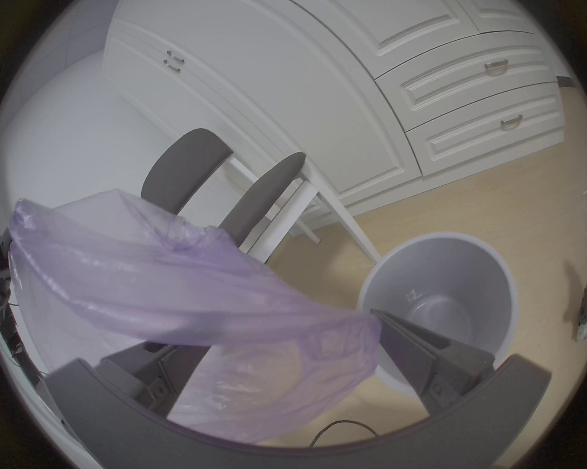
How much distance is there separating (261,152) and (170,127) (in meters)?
0.54

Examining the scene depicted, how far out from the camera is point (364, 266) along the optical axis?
1.773ft

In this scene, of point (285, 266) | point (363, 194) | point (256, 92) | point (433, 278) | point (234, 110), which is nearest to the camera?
point (433, 278)

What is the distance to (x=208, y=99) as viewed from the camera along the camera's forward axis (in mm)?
452

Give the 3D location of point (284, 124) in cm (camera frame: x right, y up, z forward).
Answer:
(-2.8, 38.7, 48.4)

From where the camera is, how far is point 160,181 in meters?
0.47

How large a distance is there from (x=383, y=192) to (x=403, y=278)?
0.43m

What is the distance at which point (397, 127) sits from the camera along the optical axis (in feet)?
1.22

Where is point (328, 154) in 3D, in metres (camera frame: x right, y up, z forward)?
(0.130, 0.293, 0.534)

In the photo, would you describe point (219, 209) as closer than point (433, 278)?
No

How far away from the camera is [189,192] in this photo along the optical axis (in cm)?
51.7

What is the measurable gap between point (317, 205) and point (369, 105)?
479 millimetres

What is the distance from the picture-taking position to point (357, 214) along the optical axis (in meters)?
0.73

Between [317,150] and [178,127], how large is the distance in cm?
69.0

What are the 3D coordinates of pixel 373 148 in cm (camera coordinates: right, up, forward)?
(27.0, 29.1, 45.6)

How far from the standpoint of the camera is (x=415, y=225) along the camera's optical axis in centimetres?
47.3

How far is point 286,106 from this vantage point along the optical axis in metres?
0.43

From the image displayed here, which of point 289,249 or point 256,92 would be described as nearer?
point 256,92

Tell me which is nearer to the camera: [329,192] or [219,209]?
[329,192]

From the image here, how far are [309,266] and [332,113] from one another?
0.64 meters

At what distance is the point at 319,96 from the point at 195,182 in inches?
20.30

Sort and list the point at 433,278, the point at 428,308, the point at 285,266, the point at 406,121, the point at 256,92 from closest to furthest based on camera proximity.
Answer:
the point at 433,278, the point at 428,308, the point at 406,121, the point at 256,92, the point at 285,266

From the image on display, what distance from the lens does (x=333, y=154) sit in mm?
525
